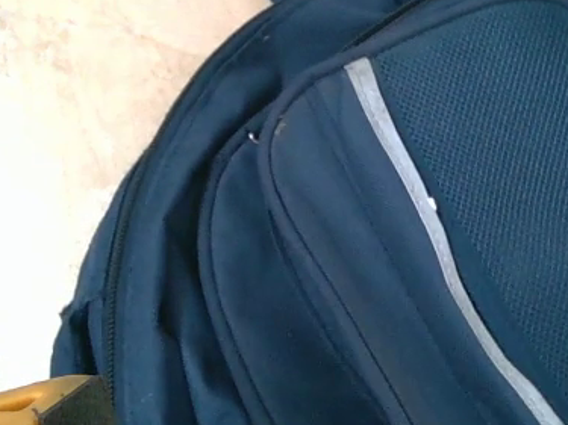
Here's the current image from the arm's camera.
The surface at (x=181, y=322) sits 21 cm from the camera.
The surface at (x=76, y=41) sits 30 cm from the camera.
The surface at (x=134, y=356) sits 21 cm from the camera.
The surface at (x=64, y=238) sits 28 cm from the camera.
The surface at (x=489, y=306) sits 18 cm from the camera.
